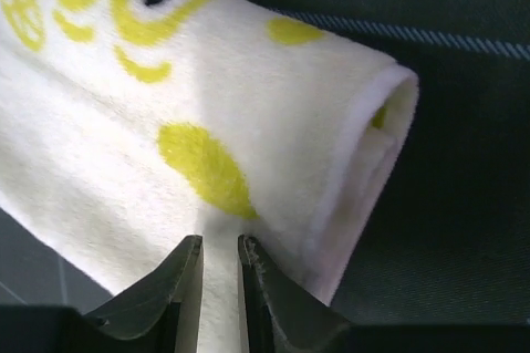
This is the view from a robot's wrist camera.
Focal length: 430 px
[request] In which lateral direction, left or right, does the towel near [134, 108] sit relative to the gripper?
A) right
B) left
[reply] B)
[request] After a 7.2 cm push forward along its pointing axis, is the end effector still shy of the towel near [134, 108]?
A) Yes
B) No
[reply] B)
